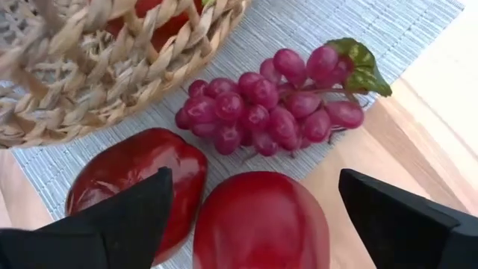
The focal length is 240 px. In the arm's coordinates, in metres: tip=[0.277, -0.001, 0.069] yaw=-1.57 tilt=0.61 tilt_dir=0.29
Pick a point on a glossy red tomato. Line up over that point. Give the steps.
Glossy red tomato: pixel (261, 220)
Spot straight below the gripper: (264, 179)
Error right in the picture ≈ -0.001 m
Error up in the picture ≈ -0.020 m
Picture right, in the arm's axes = (cos(yaw), sin(yaw)) = (cos(-1.57), sin(-1.57)) = (0.001, -1.000)
Picture up, in the arm's axes = (-sin(yaw), cos(yaw)) = (1.000, 0.001)
Move = error right · picture right + error up · picture up = -0.001 · (0.001, -1.000) + (-0.020) · (1.000, 0.001) = (-0.020, 0.001) m
New position = tip + move = (0.277, -0.001) + (-0.020, 0.001) = (0.257, 0.000) m
Distance to move = √((-0.020)² + 0.001²) = 0.02002 m
Lined up before the move (within 0.02 m)? 0.02002 ≥ 0.02, so no
